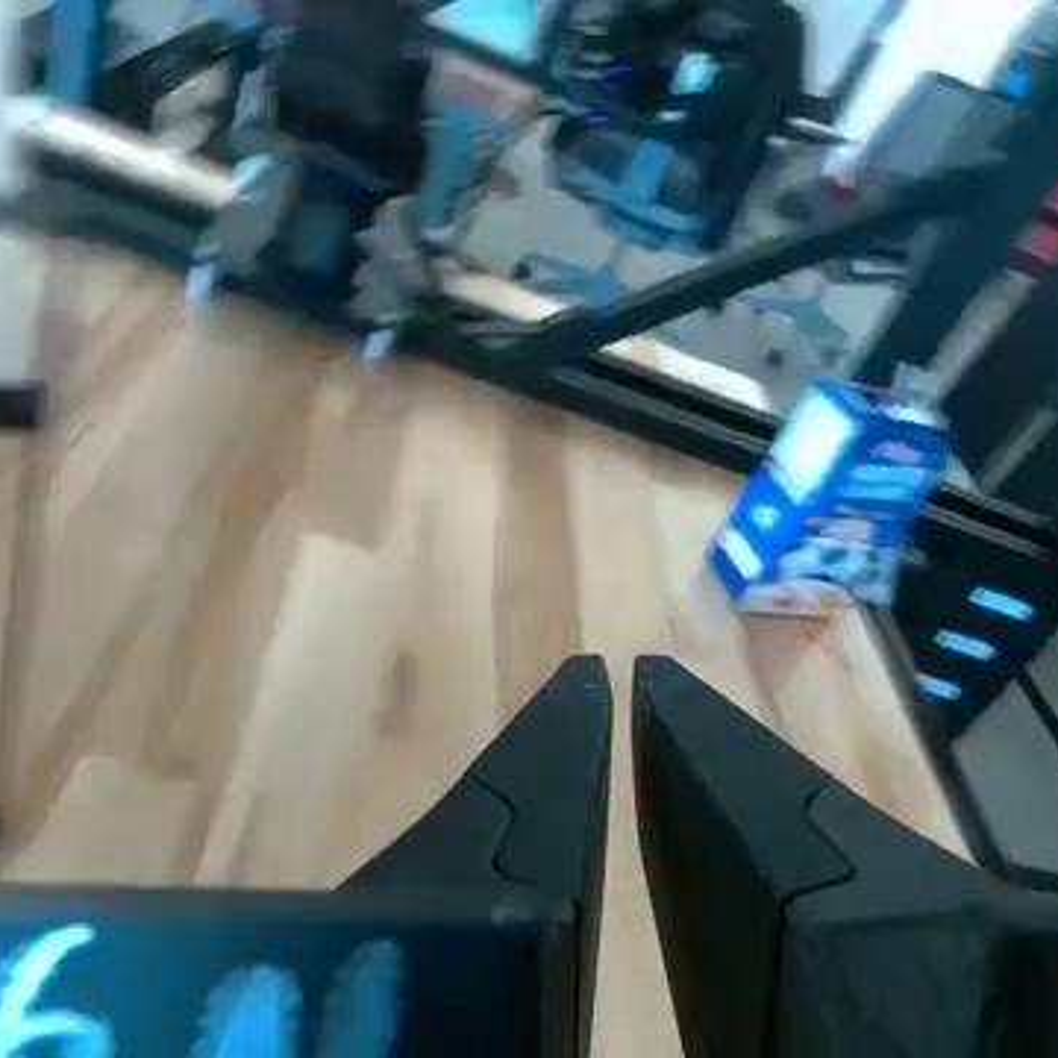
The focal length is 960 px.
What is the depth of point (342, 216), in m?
0.548
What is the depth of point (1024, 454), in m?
3.251
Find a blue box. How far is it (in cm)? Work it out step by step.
Location: (815, 533)
Edges: (752, 474), (910, 538)
Span in pixels = √((910 - 752)² + (538 - 474)²) = 170 px
Physical span ≈ 9.2 cm
Depth = focal length × physical span / span in pixels = 960 × 9.2 / 170 = 52.0 cm
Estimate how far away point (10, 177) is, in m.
0.245
